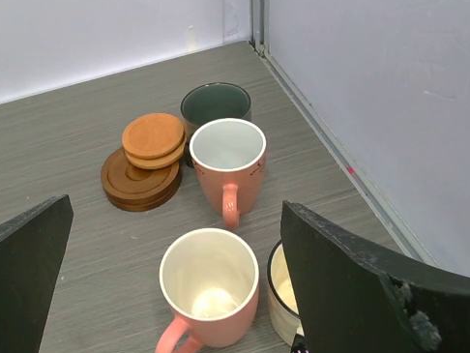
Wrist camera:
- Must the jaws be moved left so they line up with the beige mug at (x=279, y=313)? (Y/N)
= N
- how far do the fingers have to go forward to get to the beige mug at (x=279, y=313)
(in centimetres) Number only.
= 2.8
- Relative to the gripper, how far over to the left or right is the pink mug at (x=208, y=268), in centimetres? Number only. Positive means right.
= 2.9
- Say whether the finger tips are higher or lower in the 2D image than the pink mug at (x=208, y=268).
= higher
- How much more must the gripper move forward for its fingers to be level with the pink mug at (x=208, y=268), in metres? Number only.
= 0.074
